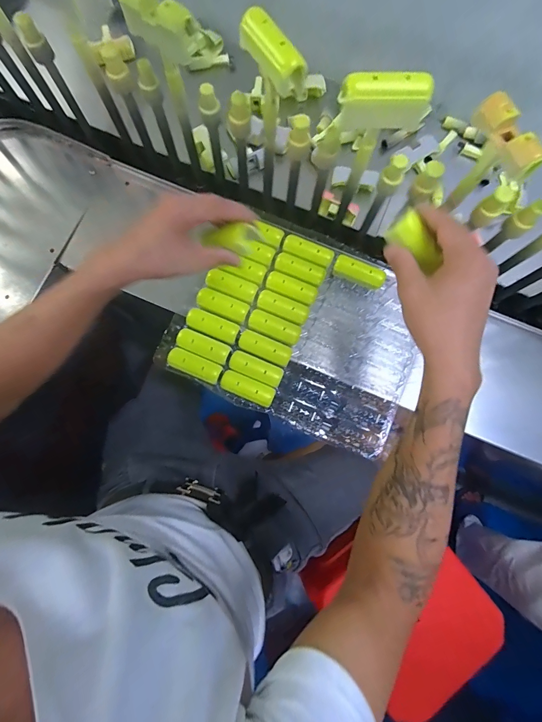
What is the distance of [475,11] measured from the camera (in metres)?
0.495

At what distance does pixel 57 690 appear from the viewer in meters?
0.175

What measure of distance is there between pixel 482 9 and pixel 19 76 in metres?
0.687

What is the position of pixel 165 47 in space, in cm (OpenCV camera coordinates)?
(-10.5, -31.2, 33.6)

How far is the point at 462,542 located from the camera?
110.7cm

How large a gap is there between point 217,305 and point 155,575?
1.078ft

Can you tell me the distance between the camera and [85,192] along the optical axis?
22.72 inches

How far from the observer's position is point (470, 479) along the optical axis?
3.858 ft

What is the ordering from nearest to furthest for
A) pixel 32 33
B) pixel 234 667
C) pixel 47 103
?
pixel 234 667 < pixel 32 33 < pixel 47 103

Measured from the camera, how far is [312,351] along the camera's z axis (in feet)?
1.660

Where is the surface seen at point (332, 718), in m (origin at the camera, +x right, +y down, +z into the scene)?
(0.034, 0.201, 0.189)

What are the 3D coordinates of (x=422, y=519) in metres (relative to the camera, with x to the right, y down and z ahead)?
(0.132, 0.139, 0.295)

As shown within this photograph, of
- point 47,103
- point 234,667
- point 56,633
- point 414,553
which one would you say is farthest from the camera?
point 47,103

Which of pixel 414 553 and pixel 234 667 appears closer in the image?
pixel 234 667

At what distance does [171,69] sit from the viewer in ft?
1.180

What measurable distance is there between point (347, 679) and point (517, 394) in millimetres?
529

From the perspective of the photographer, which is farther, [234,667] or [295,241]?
[295,241]

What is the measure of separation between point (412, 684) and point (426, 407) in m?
0.716

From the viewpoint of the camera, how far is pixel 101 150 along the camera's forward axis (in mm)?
554

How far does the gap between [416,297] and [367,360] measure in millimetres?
205

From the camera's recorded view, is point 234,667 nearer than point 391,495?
Yes

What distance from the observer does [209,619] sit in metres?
0.250

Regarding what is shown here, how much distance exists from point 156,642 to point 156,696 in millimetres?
31
